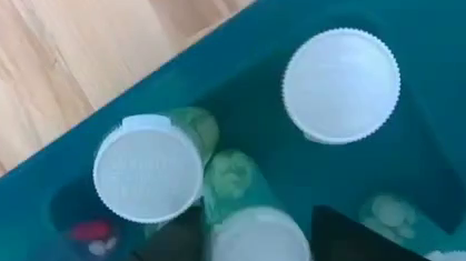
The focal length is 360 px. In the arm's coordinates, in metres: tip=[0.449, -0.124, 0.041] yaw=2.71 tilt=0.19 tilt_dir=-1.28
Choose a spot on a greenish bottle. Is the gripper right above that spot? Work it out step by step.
Greenish bottle: pixel (258, 254)
Going straight down, the gripper lands at: (259, 218)
Gap right in the picture ≈ 0.000 m
Gap up in the picture ≈ -0.003 m
Picture right, in the arm's axes = (cos(yaw), sin(yaw)) = (cos(2.71), sin(2.71)) = (-0.908, 0.418)
Picture up, in the arm's axes = (-sin(yaw), cos(yaw)) = (-0.418, -0.908)
Move = gap right * picture right + gap up * picture up = 0.000 * (-0.908, 0.418) + (-0.003) * (-0.418, -0.908) = (0.001, 0.003) m
Target = tip + move = (0.449, -0.124) + (0.001, 0.003) = (0.450, -0.121) m
Distance to move = sqrt(0.001^2 + 0.003^2) = 0.003 m
Lined up (within 0.02 m)? 0.003 < 0.02, so yes
